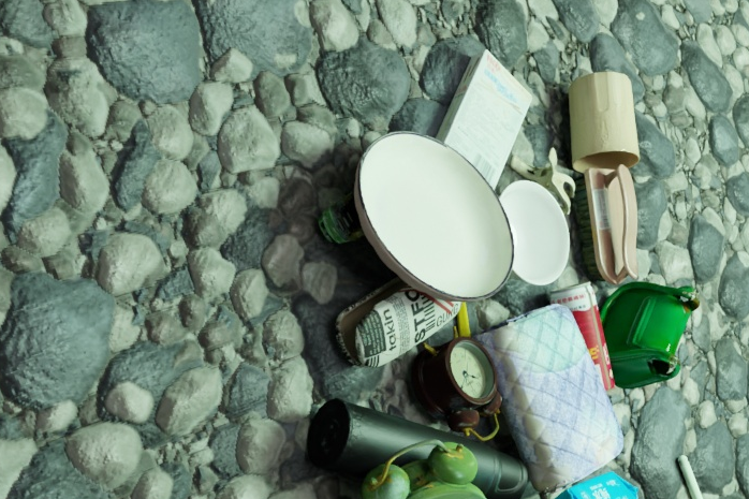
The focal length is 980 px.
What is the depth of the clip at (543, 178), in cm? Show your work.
Opposite edges: (512, 153), (572, 206)
Actual size ≈ 9.6 cm
Apparent size = √((572 − 512)² + (206 − 153)²) = 80 px
Distance from the camera = focal length × actual size ÷ apparent size = 980 × 9.6 ÷ 80 = 117.6 cm
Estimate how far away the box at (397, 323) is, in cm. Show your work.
Opposite edges: (352, 363), (454, 301)
Actual size ≈ 12.3 cm
Apparent size = √((454 − 352)² + (363 − 301)²) = 119 px
Distance from the camera = focal length × actual size ÷ apparent size = 980 × 12.3 ÷ 119 = 101.3 cm
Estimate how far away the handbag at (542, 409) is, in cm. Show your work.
Opposite edges: (519, 316), (585, 478)
Actual size ≈ 19.6 cm
Apparent size = √((585 − 519)² + (478 − 316)²) = 175 px
Distance from the camera = focal length × actual size ÷ apparent size = 980 × 19.6 ÷ 175 = 109.8 cm
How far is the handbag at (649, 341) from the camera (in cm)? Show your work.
Opposite edges: (635, 281), (635, 388)
Actual size ≈ 13.3 cm
Apparent size = 388 − 281 = 107 px
Distance from the camera = focal length × actual size ÷ apparent size = 980 × 13.3 ÷ 107 = 121.8 cm
